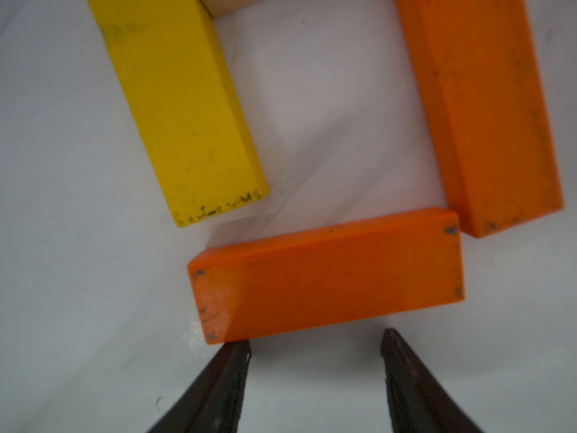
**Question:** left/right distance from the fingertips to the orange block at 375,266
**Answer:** right 2.0 centimeters

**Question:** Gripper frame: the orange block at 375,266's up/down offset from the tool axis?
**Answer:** up 3.5 centimeters

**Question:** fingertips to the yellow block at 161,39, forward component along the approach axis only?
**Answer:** about 2.2 centimeters

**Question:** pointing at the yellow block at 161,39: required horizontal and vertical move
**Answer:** left 4.6 centimeters, up 9.7 centimeters

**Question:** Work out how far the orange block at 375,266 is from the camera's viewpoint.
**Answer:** about 8.2 centimeters

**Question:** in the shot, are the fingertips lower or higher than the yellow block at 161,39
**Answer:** lower

